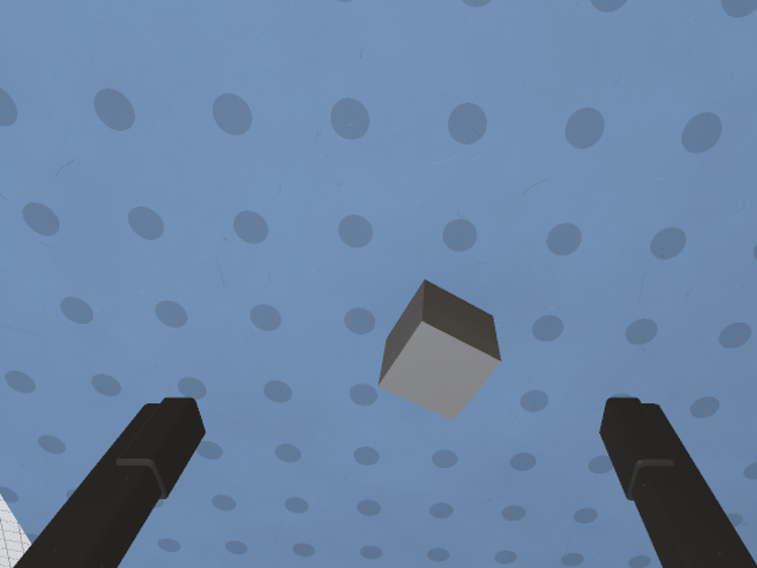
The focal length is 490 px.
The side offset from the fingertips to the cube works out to one centimetre to the right.
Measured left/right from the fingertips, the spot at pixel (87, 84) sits nine centimetres to the left.
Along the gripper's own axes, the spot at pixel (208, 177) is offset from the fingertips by six centimetres to the left, five centimetres up and six centimetres forward.
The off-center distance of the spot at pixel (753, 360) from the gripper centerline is thirteen centimetres to the right.
